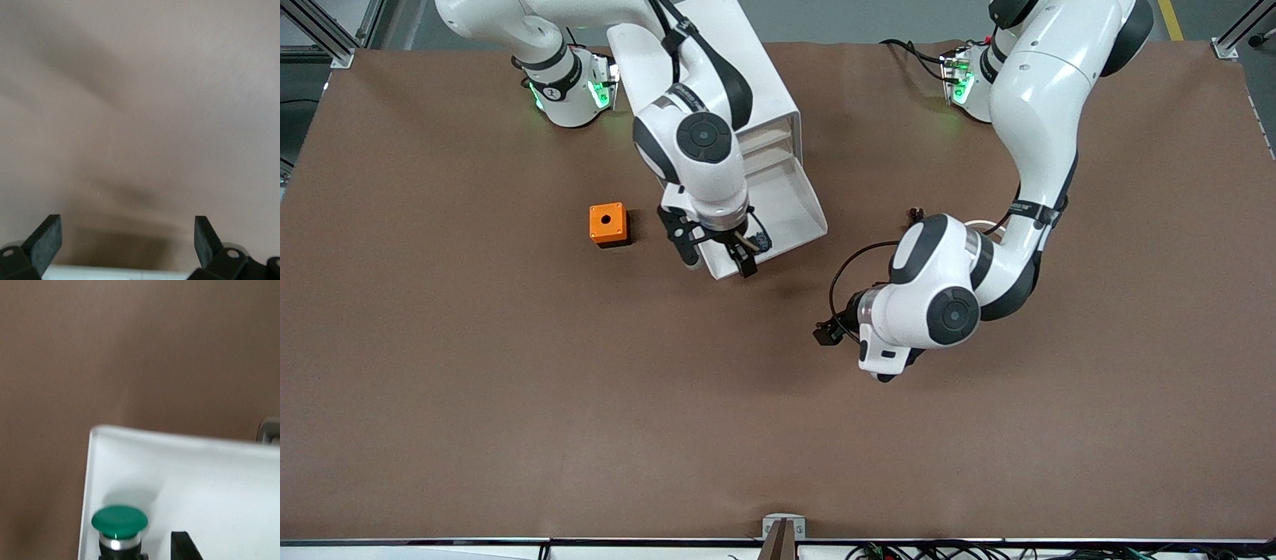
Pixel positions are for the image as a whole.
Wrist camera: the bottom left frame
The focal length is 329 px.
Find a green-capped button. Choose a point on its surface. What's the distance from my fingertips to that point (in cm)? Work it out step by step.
Where the fingertips would meet: pixel (74, 537), depth: about 16.4 cm
Green-capped button: pixel (120, 522), depth: about 24.7 cm
Forward = object depth - fingertip depth = 24.7 - 16.4 = 8.3 cm
Right of the fingertips: about 2.9 cm
Down from the fingertips: about 1.9 cm
Straight-line distance = sqrt(forward^2 + right^2 + down^2) = sqrt(8.3^2 + 2.9^2 + 1.9^2) = 9.0 cm
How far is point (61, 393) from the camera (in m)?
0.31
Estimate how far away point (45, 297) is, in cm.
30.5
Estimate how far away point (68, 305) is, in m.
0.31
